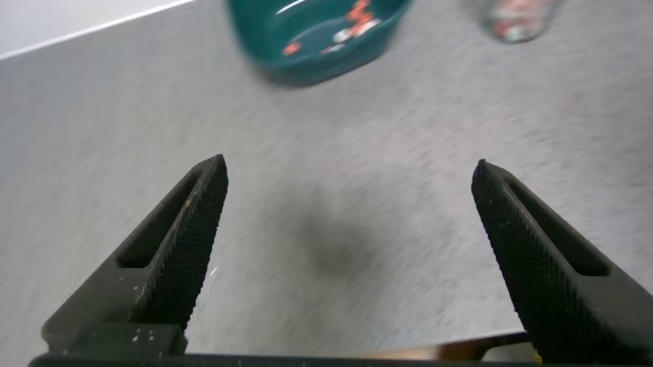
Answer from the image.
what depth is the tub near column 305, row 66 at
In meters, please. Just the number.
0.364
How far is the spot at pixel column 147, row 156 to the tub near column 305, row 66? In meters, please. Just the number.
0.244
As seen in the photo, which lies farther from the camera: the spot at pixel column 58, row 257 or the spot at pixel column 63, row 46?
spot at pixel column 63, row 46
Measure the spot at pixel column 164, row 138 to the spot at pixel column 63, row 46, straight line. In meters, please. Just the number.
0.317
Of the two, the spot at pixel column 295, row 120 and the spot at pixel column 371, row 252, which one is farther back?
spot at pixel column 295, row 120
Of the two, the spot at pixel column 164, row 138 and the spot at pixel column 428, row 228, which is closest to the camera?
spot at pixel column 428, row 228
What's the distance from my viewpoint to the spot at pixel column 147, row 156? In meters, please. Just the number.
0.436
